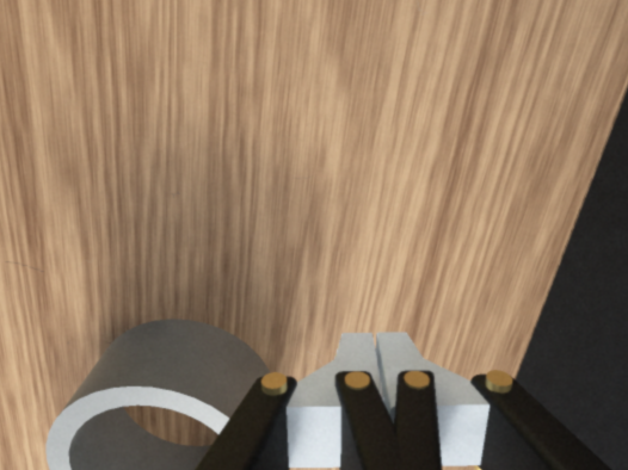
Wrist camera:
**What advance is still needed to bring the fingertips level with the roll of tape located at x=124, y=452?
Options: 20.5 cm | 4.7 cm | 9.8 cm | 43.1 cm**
9.8 cm

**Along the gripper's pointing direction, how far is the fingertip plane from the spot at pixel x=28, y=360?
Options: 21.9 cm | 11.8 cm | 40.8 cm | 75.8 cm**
11.8 cm

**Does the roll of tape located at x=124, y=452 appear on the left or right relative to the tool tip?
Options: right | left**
left

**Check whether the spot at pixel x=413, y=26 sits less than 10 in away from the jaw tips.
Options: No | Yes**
Yes

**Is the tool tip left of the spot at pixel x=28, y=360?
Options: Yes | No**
No

